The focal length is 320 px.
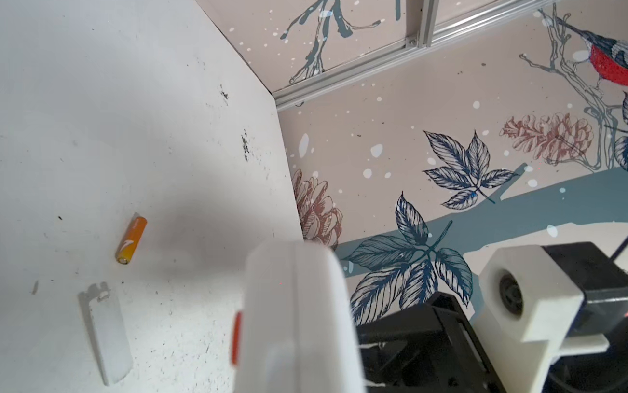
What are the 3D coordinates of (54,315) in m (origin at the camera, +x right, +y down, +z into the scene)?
(-0.164, 0.071, 0.189)

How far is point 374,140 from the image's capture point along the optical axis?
890 millimetres

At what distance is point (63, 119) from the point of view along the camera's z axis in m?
0.232

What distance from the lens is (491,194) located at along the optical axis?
800mm

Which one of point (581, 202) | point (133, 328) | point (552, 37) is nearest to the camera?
point (133, 328)

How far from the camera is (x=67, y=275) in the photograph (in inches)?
8.03

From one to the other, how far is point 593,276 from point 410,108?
780 millimetres

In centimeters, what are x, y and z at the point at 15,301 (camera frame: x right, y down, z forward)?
(-17.2, 5.7, 17.0)

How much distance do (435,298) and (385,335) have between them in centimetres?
5.7

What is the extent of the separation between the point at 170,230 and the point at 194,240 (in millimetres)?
41

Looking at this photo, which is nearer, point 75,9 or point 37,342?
point 37,342

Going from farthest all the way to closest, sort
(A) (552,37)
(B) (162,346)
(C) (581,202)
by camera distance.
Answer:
1. (A) (552,37)
2. (C) (581,202)
3. (B) (162,346)

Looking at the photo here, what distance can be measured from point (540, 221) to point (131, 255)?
82.3 centimetres

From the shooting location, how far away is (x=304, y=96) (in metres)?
0.951

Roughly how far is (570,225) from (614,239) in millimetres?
76

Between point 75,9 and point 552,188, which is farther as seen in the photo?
point 552,188

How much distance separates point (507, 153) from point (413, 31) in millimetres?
360

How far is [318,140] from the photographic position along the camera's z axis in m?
0.933

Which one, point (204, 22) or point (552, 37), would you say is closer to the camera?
point (204, 22)

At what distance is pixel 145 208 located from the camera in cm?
29.5

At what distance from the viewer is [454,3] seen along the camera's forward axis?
81.1 centimetres

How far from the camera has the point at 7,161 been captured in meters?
0.185

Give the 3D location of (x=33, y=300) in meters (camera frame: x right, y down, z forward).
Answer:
(-0.169, 0.059, 0.179)
